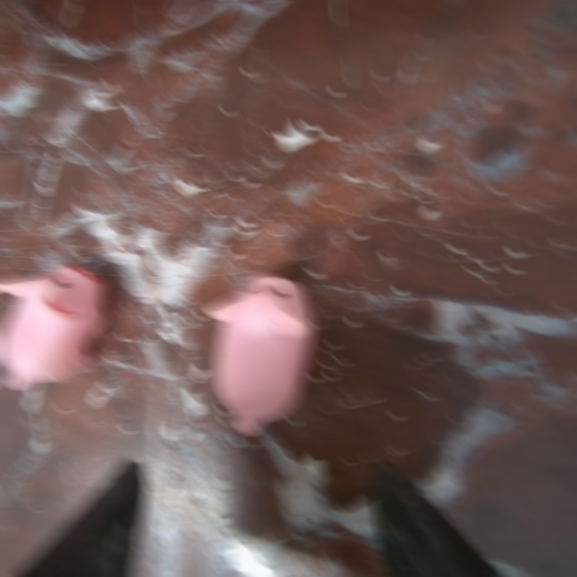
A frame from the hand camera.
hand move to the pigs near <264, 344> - Right: 4 mm, up: 27 mm, forward: 23 mm
